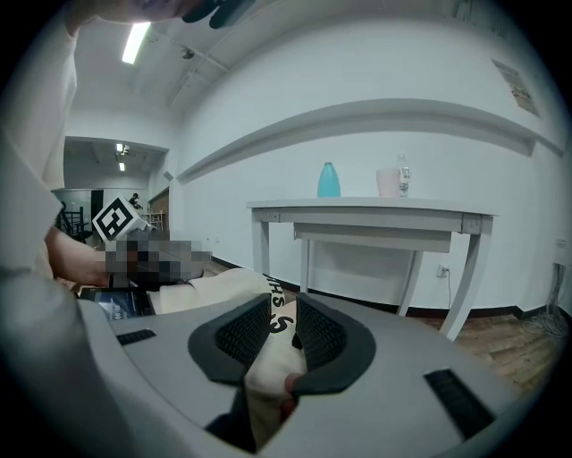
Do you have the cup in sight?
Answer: yes
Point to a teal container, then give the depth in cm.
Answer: <328, 180>, 43.0 cm
